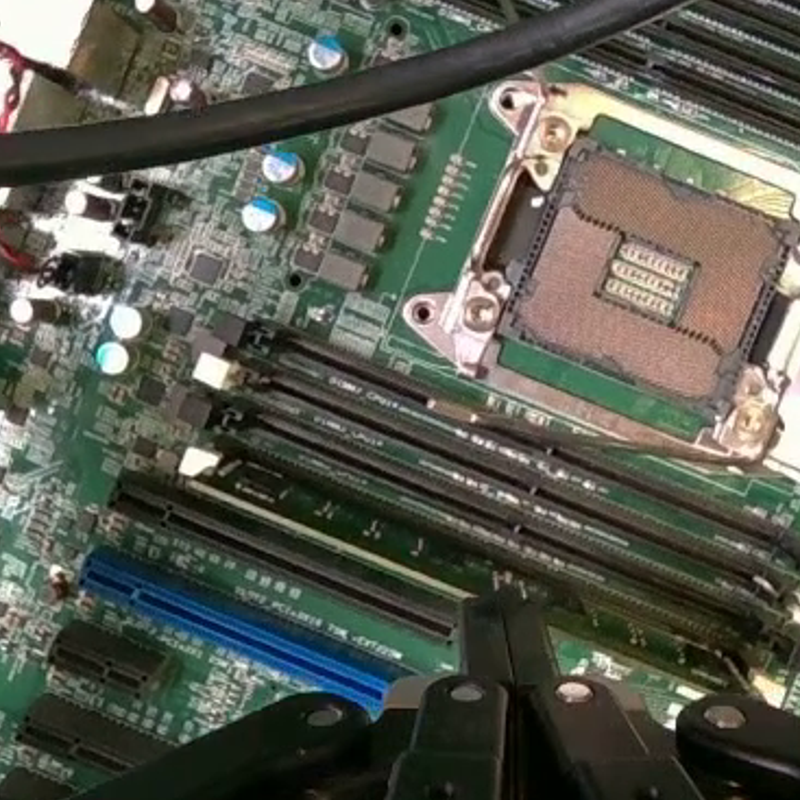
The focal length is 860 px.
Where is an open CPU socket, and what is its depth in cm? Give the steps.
Position in the image: (665, 273)
Endpoints: (588, 429), (708, 136)
Size in the image = √((708 - 588)² + (429 - 136)²) = 317 px
Actual size ≈ 7.7 cm
Depth = focal length × actual size / size in the image = 860 × 7.7 / 317 = 20.9 cm
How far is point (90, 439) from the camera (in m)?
0.21
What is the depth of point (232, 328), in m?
0.19
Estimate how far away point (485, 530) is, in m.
0.21
